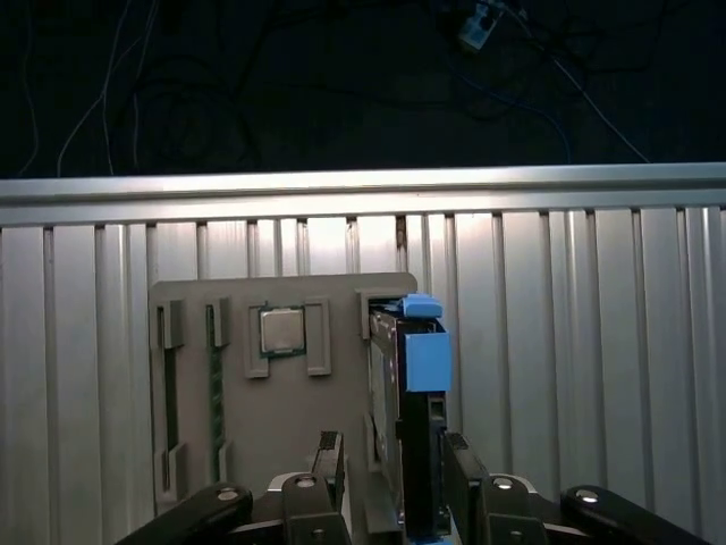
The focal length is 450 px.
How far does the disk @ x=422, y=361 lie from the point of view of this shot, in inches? 7.9 in
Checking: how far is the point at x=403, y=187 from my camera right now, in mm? 366 mm
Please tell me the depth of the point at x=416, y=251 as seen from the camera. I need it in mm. 365 mm
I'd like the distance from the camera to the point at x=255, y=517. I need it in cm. 10.4 cm
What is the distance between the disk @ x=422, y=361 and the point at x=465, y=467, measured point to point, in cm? 8.1 cm
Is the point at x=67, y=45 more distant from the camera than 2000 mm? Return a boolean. false
